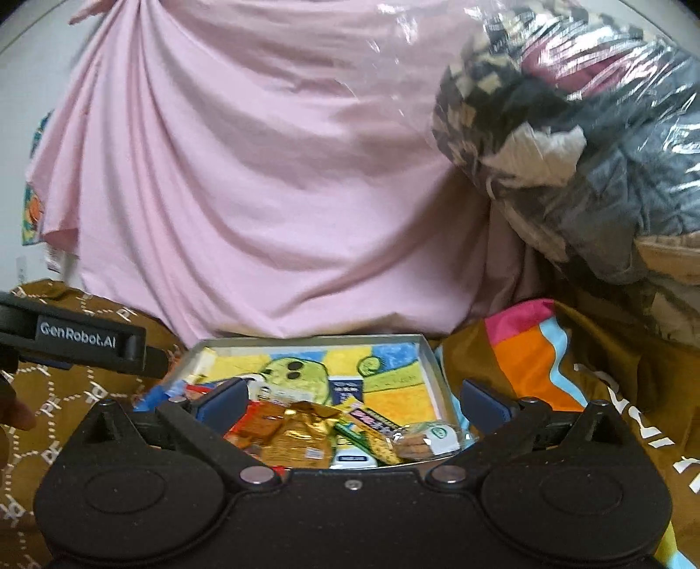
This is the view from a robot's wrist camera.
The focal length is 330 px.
What's the camera's distance to the spot at x=232, y=271, in m?
Answer:
0.485 metres
distance from camera to the spot at x=586, y=157, in m?
Answer:
0.225 metres
How much farther off is the spot at x=435, y=408 than the spot at x=351, y=455, in m?
Answer:
0.082 metres
Which has the larger distance to the camera, the spot at x=497, y=40 or the spot at x=392, y=322?
Answer:
The spot at x=392, y=322
Determine whether the spot at x=468, y=265 is positioned at a distance of less than 0.3 metres from the camera. Answer yes or no.
Answer:
No
